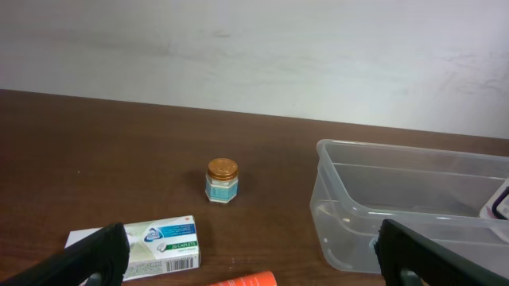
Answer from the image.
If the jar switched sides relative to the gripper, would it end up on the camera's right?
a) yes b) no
a
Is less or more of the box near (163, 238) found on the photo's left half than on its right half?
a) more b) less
a
